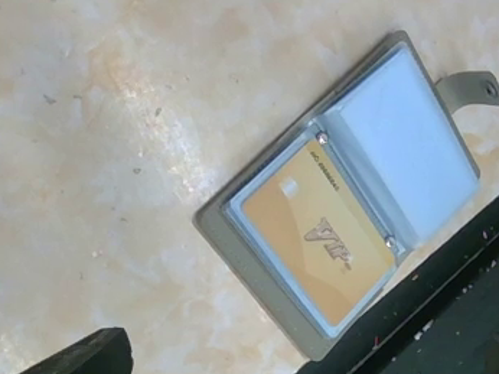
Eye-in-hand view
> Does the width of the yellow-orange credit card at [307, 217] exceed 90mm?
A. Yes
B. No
B.
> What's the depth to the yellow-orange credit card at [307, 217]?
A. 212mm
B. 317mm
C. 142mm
B.
